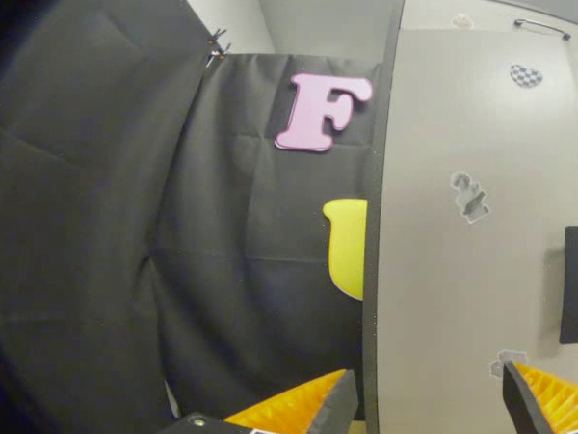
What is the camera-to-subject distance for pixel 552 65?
311 mm

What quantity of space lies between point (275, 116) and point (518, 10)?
0.824m

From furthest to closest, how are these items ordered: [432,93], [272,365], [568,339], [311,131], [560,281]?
[311,131] → [272,365] → [432,93] → [560,281] → [568,339]

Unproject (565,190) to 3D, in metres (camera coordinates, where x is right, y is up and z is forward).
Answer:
(0.362, 0.043, 0.286)

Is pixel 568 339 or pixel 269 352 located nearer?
pixel 568 339

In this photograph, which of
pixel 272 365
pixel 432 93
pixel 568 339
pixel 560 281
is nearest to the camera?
pixel 568 339

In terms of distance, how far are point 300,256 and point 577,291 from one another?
736 millimetres

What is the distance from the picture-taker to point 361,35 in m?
2.158

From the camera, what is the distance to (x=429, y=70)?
0.375 meters

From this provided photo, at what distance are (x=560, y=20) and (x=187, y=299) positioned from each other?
126.0 cm

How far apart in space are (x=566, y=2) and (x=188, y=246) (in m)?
2.799

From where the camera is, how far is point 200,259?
3.035 feet

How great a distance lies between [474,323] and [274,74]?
112.8 centimetres

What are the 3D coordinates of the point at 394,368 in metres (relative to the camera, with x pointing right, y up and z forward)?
(0.116, -0.223, 0.336)

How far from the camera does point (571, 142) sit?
0.945 ft

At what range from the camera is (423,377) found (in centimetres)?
32.1

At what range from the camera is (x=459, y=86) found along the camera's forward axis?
35.6 centimetres

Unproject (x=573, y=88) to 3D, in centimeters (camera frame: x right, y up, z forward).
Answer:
(43.0, 25.4, 29.6)

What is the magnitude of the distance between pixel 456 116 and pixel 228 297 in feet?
2.628

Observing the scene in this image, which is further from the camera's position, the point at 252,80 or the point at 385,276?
the point at 252,80

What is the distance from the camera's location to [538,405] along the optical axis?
0.065 meters

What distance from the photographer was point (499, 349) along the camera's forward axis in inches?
11.49

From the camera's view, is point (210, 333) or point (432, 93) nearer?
point (432, 93)
